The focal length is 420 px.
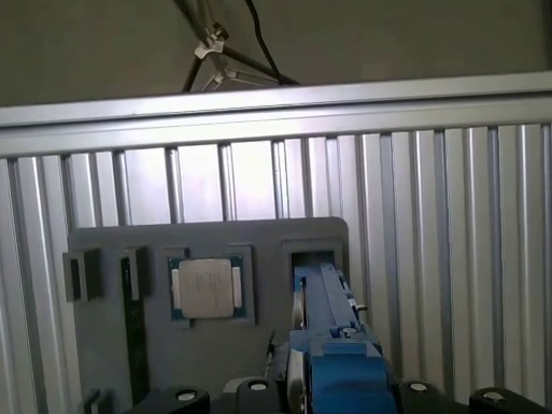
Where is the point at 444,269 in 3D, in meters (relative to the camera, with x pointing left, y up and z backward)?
(-0.129, -0.048, -0.314)

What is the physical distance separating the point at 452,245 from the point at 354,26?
91.7 centimetres

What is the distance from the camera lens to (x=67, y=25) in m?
1.123

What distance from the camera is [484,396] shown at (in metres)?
0.098

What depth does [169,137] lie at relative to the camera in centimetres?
31.7

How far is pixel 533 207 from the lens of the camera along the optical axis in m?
0.310

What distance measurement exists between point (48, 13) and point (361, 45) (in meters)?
0.808

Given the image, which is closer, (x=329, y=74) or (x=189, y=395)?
(x=189, y=395)

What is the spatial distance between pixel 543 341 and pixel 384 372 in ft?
0.934

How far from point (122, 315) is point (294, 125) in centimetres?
18.1

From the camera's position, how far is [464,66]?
42.34 inches

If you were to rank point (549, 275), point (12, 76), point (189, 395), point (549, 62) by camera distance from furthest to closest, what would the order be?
point (12, 76), point (549, 62), point (549, 275), point (189, 395)

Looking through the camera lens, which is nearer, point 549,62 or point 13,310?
point 13,310

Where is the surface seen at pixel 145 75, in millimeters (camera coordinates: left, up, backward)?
(334, 336, -1110)

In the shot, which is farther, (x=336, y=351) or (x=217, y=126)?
(x=217, y=126)

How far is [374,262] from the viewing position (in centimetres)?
31.5

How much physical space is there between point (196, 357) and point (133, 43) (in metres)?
1.007

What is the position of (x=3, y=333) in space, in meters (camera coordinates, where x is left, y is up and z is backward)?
(0.210, -0.098, -0.327)

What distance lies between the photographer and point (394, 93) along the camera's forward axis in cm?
30.9

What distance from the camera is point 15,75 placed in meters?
1.133

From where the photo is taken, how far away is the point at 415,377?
1.029ft

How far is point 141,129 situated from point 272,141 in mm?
98

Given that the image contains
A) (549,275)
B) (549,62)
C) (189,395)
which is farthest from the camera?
(549,62)
